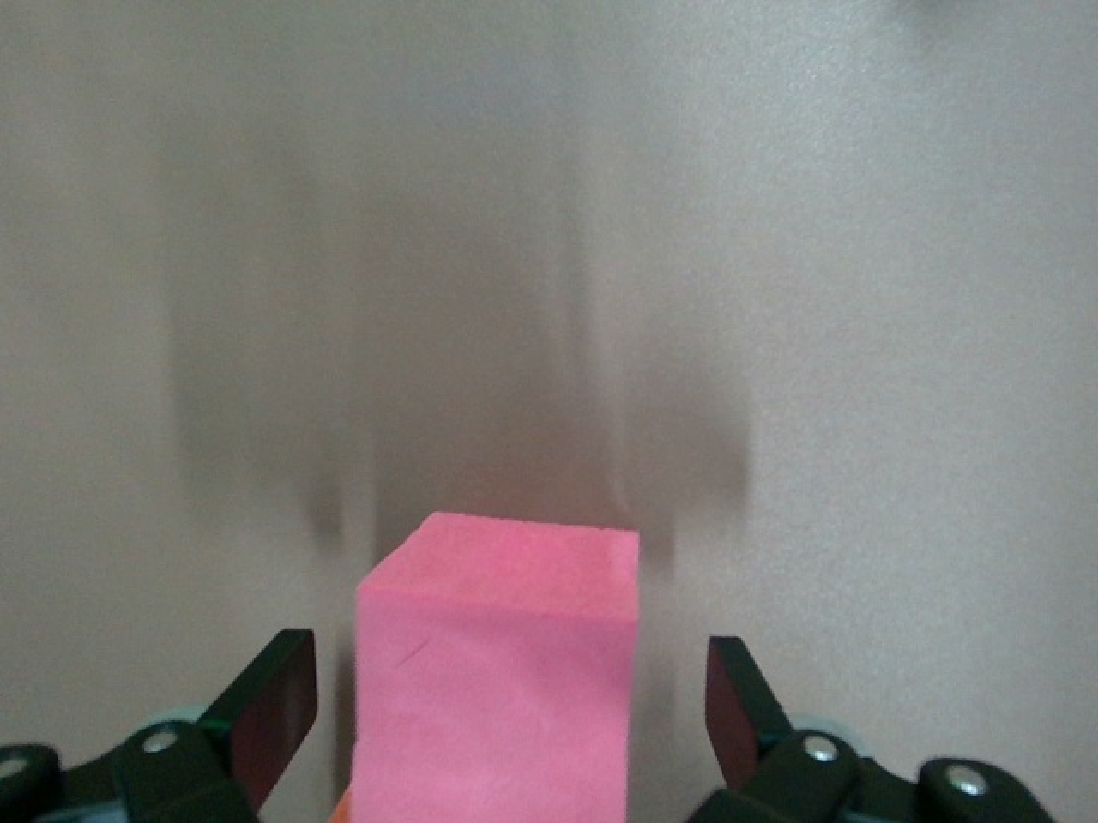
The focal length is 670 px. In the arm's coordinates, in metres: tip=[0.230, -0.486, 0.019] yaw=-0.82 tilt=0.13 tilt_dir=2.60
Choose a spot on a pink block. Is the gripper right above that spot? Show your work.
Pink block: pixel (493, 664)
Going straight down, the gripper lands at: (512, 670)
Gap right in the image ≈ 0.003 m
Gap up in the image ≈ 0.019 m
Image right, in the arm's axes = (cos(yaw), sin(yaw)) = (cos(-0.82), sin(-0.82)) = (0.682, -0.731)
Image up, in the arm's axes = (-sin(yaw), cos(yaw)) = (0.731, 0.682)
Move = gap right × image right + gap up × image up = 0.003 × (0.682, -0.731) + 0.019 × (0.731, 0.682) = (0.016, 0.011) m
New position = tip + move = (0.230, -0.486) + (0.016, 0.011) = (0.246, -0.475) m
Distance to move = √(0.016² + 0.011²) = 0.019 m
Lined up (within 0.02 m)? 0.019 < 0.02, so yes
